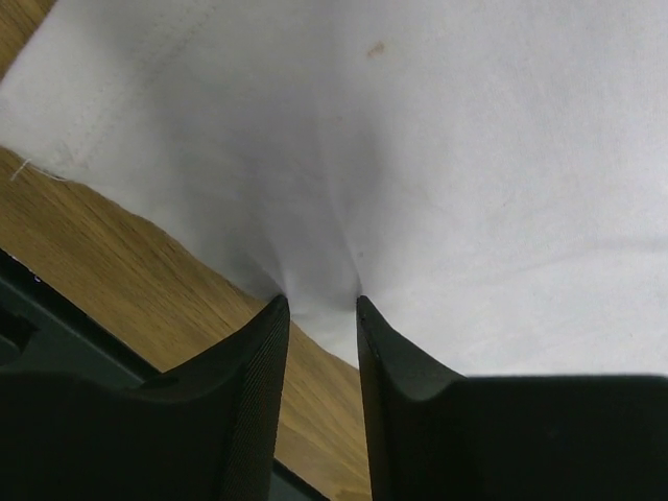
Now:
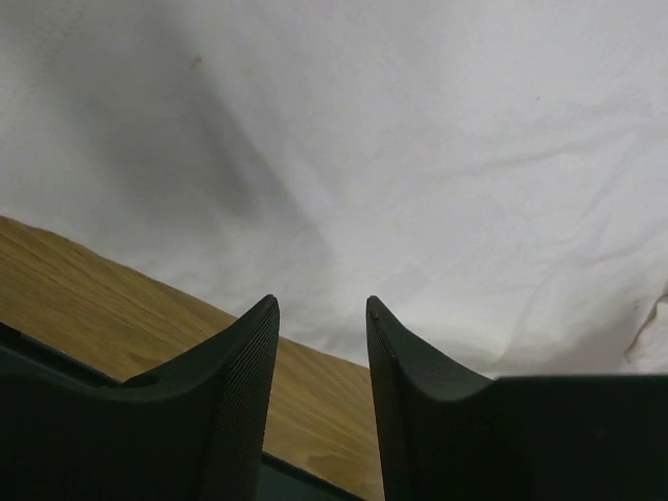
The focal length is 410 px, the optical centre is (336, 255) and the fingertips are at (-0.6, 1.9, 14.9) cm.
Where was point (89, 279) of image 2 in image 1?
[172, 276]
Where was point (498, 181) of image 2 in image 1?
out of view
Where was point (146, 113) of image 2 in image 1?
[296, 105]
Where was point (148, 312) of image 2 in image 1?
[226, 324]
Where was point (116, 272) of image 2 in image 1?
[204, 276]
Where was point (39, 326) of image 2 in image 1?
[109, 314]
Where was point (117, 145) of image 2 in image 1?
[250, 139]
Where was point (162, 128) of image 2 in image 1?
[308, 127]
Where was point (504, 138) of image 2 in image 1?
out of view
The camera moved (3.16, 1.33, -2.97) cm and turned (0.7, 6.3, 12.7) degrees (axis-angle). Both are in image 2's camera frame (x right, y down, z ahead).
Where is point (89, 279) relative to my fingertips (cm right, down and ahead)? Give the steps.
Match in image 1: (172, 276)
Lens distortion: small
Corrected for the turn = (172, 276) rotated by (-0.7, -6.3, -12.7) degrees = (127, 325)
Parallax in y = 325 - 279 = 46 px
Pixels from centre = 325 - 255 = 70 px
Depth = (focal length * move down - pixels from centre * move ahead) / parallax = (410 * 1.33 - 70 * (-2.97)) / 46 = (545.3 - (-207.9)) / 46 = 753.2 / 46 = 16.4 cm
Right of the camera = (x - centre x) * depth / focal length = (89 - 336) * 16.4 / 410 = -9.9 cm
Down from the camera = (y - centre y) * depth / focal length = (279 - 255) * 16.4 / 410 = 1.0 cm
From the fingertips = (right, down, depth) - fingertips = (-9.9, 1.0, 16.4) - (-0.6, 1.9, 14.9) = (-9.3, -0.9, 1.5) cm
Is that point where the fingertips would close? no
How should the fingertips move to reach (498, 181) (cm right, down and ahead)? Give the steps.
Match in image 1: out of view, so can't triangulate
Estimated depth ~ 19.7 cm
Right of the camera = (x - centre x) * depth / focal length = (498 - 336) * 19.7 / 410 = 7.8 cm
Down from the camera = (y - centre y) * depth / focal length = (181 - 255) * 19.7 / 410 = -3.6 cm
From the fingertips = (right, down, depth) - fingertips = (7.8, -3.6, 19.7) - (-0.6, 1.9, 14.9) = (8.4, -5.5, 4.8) cm
Is that point where the fingertips would close? no
